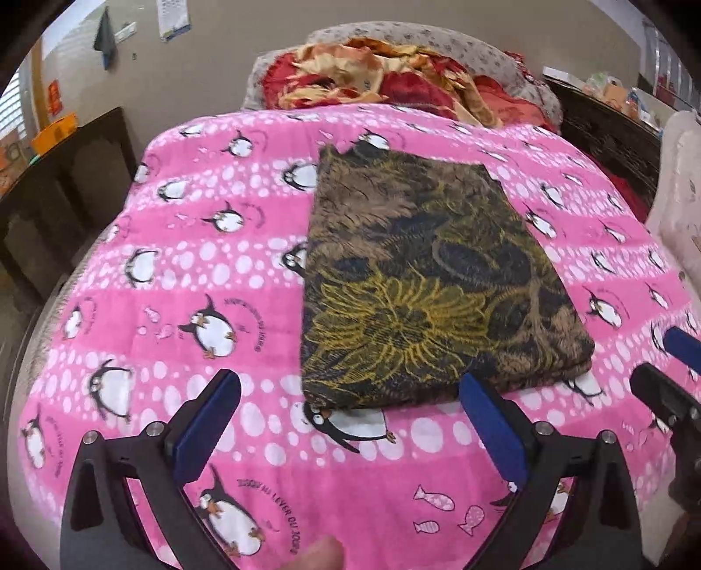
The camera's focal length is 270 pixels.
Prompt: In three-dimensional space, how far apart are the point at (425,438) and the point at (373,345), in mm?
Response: about 67 mm

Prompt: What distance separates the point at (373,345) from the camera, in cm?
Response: about 15.6 cm

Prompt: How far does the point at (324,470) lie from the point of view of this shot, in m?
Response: about 0.131 m

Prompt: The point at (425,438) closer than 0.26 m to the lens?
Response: yes

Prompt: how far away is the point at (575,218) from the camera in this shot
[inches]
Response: about 11.7 in

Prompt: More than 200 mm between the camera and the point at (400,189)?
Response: yes

